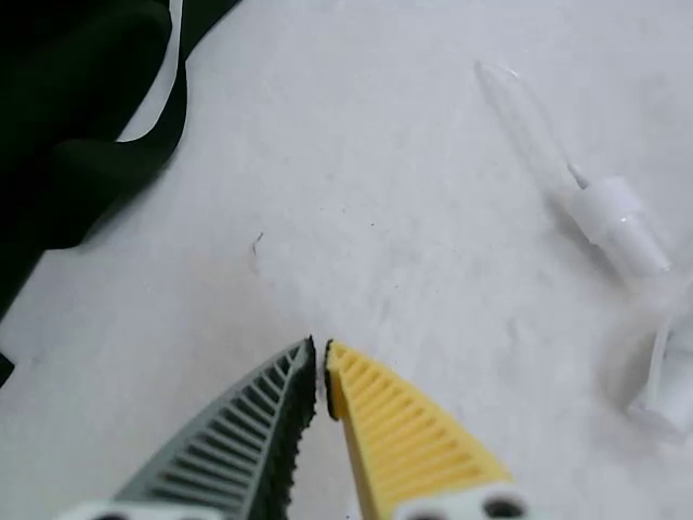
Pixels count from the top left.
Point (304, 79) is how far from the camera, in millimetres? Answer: 297mm
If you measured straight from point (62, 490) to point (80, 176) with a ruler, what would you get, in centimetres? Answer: 15.2cm
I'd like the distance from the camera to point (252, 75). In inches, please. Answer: 12.2in
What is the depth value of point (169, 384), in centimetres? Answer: 21.7cm
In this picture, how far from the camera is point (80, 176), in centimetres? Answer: 25.8cm
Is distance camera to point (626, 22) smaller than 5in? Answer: No
